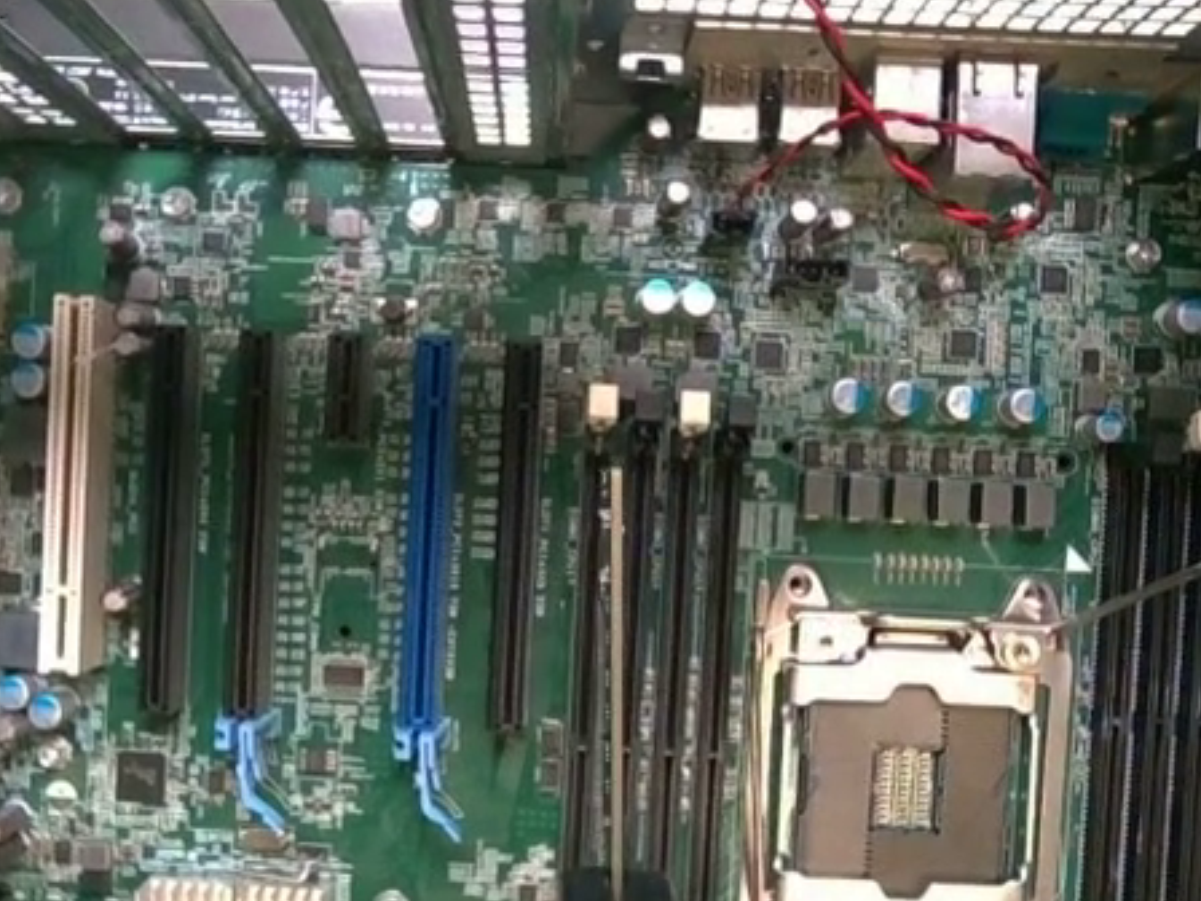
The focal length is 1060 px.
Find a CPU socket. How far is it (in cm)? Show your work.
Position in the image: (907, 736)
Edge pixels: (749, 776), (1064, 795)
Span in the image = sqrt((1064 - 749)**2 + (795 - 776)**2) = 316 px
Physical span ~ 7.6 cm
Distance from the camera = focal length * physical span / span in the image = 1060 * 7.6 / 316 = 25.5 cm
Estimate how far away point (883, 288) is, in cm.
25.1
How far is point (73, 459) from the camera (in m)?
0.238
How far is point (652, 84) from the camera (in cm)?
24.2
